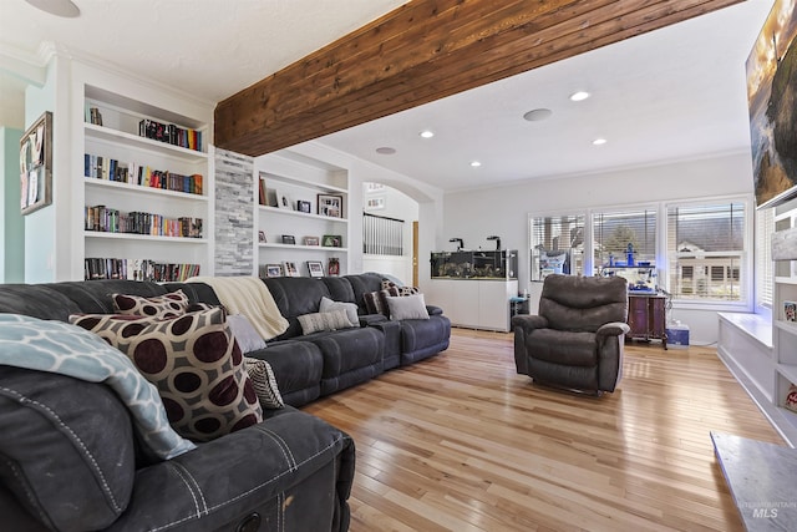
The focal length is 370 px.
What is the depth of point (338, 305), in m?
3.543
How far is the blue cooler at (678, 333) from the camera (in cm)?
471.1
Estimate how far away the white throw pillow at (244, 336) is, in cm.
246.9
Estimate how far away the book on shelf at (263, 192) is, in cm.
437.5
